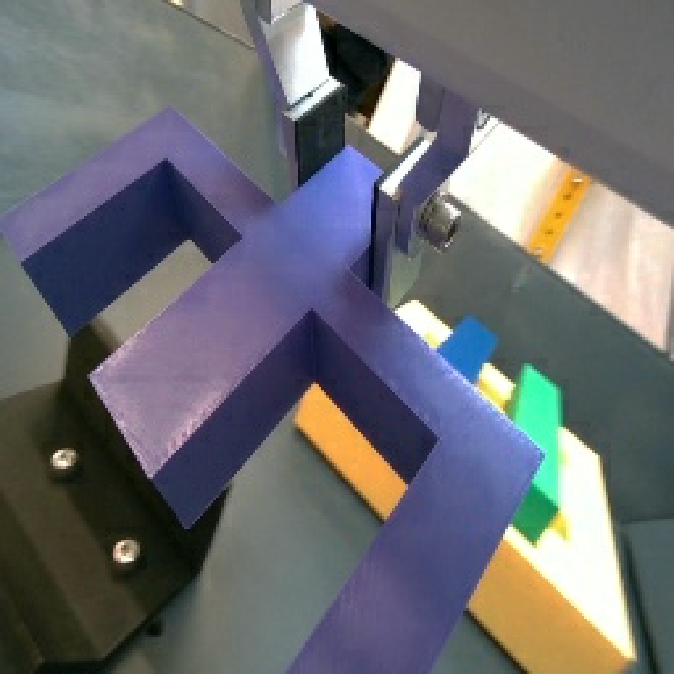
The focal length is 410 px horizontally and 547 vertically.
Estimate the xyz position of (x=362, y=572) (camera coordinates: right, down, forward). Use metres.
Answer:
(0.007, 0.037, 0.085)

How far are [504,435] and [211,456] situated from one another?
0.07 metres

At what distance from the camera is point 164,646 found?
180 millimetres

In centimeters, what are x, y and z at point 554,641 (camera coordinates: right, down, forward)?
(13.7, 14.0, 24.8)

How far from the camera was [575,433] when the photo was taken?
493 mm

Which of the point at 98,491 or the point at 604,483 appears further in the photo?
the point at 604,483

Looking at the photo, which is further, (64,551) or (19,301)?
(19,301)

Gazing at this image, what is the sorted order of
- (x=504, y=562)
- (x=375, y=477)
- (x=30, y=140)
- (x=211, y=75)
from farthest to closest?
(x=211, y=75)
(x=30, y=140)
(x=375, y=477)
(x=504, y=562)

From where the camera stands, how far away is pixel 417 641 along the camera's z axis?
0.08m

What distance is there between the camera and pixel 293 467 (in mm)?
293

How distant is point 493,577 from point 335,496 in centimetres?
11.0

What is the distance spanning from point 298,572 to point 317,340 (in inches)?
6.09

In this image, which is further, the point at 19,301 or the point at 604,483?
the point at 604,483

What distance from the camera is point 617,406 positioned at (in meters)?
0.47

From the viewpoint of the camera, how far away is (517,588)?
255mm

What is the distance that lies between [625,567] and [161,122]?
0.52 m

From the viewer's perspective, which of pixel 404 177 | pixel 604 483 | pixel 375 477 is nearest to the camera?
pixel 404 177

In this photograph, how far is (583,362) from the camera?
1.595 ft

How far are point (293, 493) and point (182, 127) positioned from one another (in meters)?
0.19

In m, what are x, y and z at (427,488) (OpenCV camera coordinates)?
(0.022, 0.026, 0.092)

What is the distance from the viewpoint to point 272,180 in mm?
619

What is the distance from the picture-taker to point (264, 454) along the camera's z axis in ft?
0.94

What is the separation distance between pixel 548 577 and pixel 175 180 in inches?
10.29
